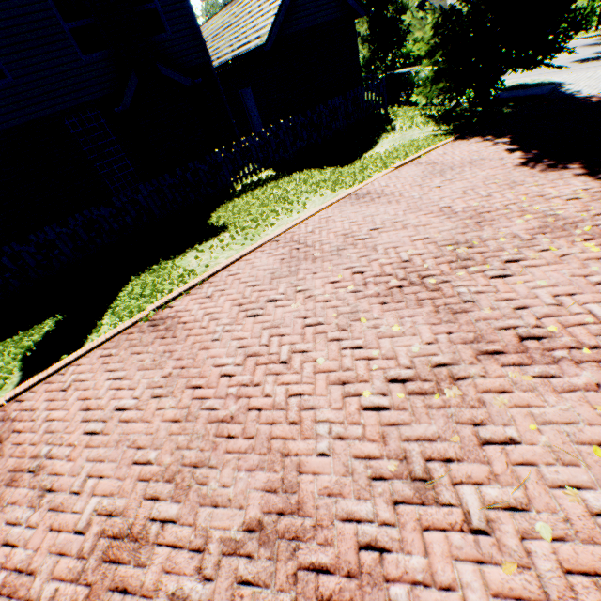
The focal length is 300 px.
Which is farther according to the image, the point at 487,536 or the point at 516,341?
the point at 516,341

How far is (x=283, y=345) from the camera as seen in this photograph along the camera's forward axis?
423cm

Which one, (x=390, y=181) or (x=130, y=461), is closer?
(x=130, y=461)

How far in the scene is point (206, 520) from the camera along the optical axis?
109 inches

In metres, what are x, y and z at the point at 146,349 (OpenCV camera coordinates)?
(-2.56, 0.82, 4.99)

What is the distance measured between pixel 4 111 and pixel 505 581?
14171 millimetres

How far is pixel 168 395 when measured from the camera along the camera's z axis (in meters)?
4.06

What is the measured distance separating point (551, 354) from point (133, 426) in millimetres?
4872

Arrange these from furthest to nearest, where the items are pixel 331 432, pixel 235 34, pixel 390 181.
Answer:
pixel 235 34 > pixel 390 181 > pixel 331 432

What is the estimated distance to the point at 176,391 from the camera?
4094 millimetres

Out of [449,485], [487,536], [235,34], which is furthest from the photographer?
[235,34]

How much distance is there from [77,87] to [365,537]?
44.1 feet

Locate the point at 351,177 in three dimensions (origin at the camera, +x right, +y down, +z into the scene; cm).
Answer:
(154, -371, 902)

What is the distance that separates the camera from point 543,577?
77.4 inches

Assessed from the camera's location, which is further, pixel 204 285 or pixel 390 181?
pixel 390 181

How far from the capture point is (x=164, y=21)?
395 inches

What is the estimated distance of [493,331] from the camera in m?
3.49

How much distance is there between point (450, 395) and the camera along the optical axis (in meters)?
3.04

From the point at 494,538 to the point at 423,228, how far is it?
4.74 meters

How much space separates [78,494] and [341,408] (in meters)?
3.03

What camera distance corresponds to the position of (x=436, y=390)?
313cm

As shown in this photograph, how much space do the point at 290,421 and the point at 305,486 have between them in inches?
26.9

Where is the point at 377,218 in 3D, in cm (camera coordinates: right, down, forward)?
(165, -177, 647)
